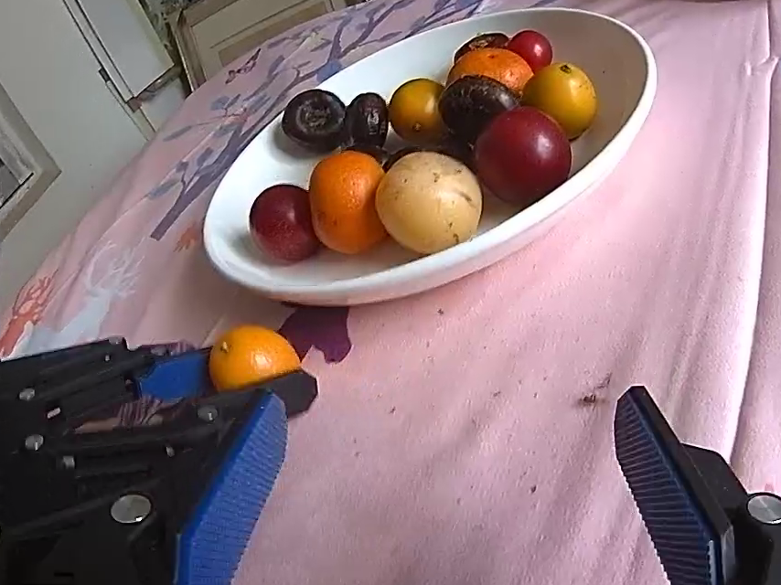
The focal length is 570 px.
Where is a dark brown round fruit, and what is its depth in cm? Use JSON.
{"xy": [472, 100], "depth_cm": 24.4}
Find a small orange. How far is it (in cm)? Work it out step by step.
Pixel: (345, 183)
Edge pixels: (343, 151), (349, 254)
Apparent size = √((349 - 343)² + (254 - 151)²) = 103 px
Actual size ≈ 4.6 cm
Distance from the camera = focal length × actual size / apparent size = 570 × 4.6 / 103 = 25.5 cm
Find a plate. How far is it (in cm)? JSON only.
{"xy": [593, 42], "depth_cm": 30.4}
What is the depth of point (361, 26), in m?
0.59
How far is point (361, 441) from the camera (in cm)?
19.5
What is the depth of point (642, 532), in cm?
13.1
